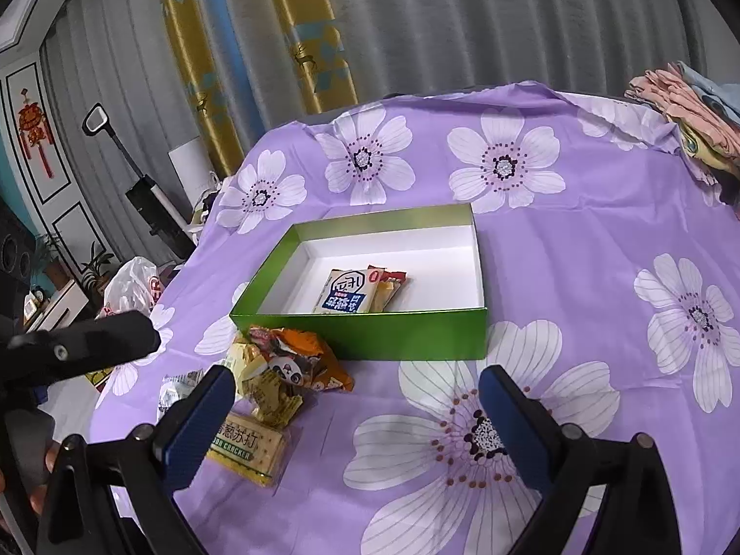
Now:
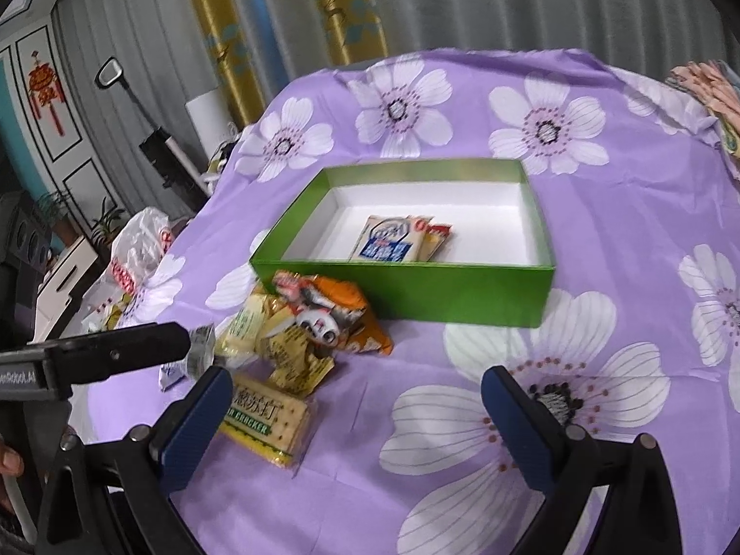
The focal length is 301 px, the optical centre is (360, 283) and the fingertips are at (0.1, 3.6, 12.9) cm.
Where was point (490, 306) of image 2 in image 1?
[438, 344]
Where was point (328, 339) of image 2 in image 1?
[295, 380]
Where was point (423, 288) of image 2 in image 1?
[377, 333]
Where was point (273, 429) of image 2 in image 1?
[255, 455]
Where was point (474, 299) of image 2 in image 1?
[423, 339]
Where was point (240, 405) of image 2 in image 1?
[227, 437]
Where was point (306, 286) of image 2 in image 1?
[274, 337]
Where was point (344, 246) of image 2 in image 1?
[311, 297]
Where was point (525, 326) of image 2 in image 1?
[472, 359]
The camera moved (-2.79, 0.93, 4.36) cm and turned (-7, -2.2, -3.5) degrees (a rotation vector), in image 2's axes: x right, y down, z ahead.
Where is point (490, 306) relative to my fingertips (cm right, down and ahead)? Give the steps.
Same point in image 1: (438, 344)
Lens distortion: too large to triangulate
Estimated depth ≈ 22.5 cm
Right of the camera ≈ 10.4 cm
Down from the camera ≈ 1.9 cm
From the fingertips = (right, down, depth) - fingertips = (10.4, 1.9, 22.5) - (0.1, 3.6, 12.9) = (10.3, -1.7, 9.6) cm
Between the fingers? no
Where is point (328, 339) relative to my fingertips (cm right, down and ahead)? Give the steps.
Same point in image 1: (295, 380)
Lens distortion: too large to triangulate
Estimated depth ≈ 21.2 cm
Right of the camera = (x - centre x) · depth / focal length = (328 - 360) · 21.2 / 301 = -2.3 cm
Down from the camera = (y - centre y) · depth / focal length = (339 - 283) · 21.2 / 301 = 3.9 cm
From the fingertips = (right, down, depth) - fingertips = (-2.3, 3.9, 21.2) - (0.1, 3.6, 12.9) = (-2.4, 0.3, 8.3) cm
Between the fingers? no
